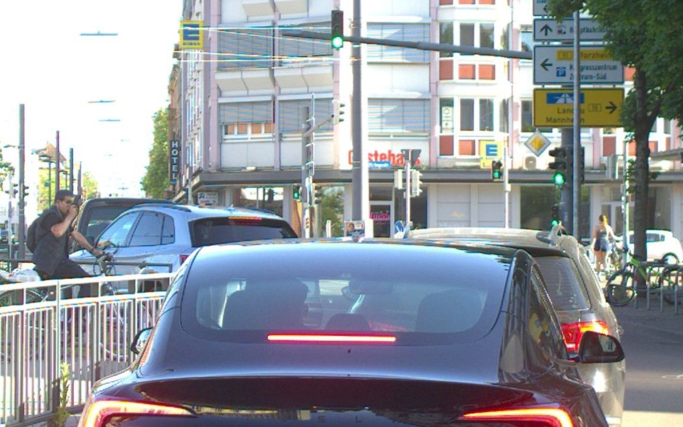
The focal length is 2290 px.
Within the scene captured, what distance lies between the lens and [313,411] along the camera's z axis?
6.91m

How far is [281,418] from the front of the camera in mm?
6888

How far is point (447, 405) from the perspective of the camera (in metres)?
6.89

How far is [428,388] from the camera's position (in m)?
6.87

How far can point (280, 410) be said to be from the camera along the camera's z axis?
6.90m

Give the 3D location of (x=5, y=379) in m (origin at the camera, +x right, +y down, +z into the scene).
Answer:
(-1.92, 0.94, 13.07)

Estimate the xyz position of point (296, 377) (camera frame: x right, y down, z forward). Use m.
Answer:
(-0.14, 0.49, 6.87)

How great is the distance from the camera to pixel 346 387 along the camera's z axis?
6878mm

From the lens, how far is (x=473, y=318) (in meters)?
7.53

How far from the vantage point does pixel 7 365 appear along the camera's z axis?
514 inches

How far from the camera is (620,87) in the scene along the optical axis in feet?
162
